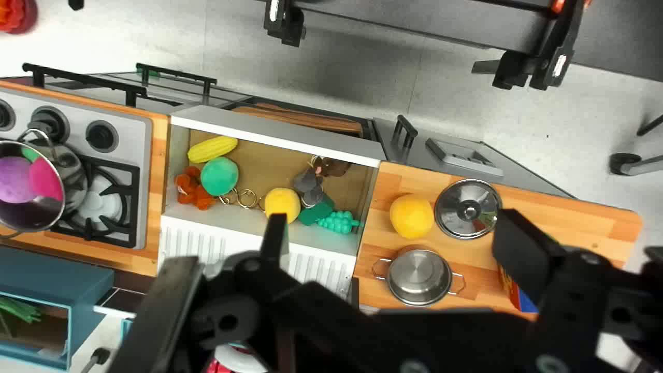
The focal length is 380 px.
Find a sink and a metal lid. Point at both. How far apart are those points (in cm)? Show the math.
Sink: pixel (290, 135), depth ≈ 62.9 cm
Metal lid: pixel (469, 210), depth ≈ 56.2 cm
Difference in the image plane ≈ 29.6 cm
Depth difference = 62.9 − 56.2 = 6.7 cm
Straight-line distance = √(difference in the image plane² + depth difference²) = √(29.6² + 6.7²) = 30.3 cm
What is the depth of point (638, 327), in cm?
10.3
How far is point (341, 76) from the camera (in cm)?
110.3
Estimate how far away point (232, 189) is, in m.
0.706
